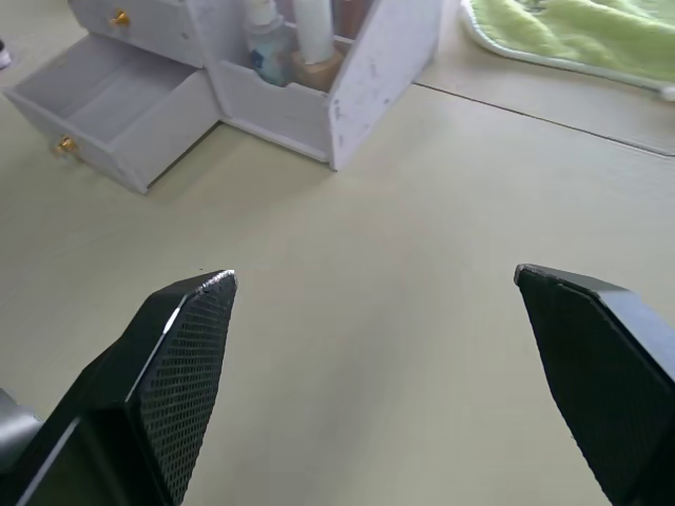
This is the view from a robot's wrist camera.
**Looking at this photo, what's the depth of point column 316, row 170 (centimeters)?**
About 33.3 cm

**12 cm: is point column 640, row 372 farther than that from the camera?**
No

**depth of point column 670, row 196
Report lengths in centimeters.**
About 28.9 cm

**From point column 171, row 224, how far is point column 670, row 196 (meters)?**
About 0.366 m

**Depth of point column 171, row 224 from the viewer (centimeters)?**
About 31.6 cm

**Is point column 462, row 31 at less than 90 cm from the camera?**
Yes

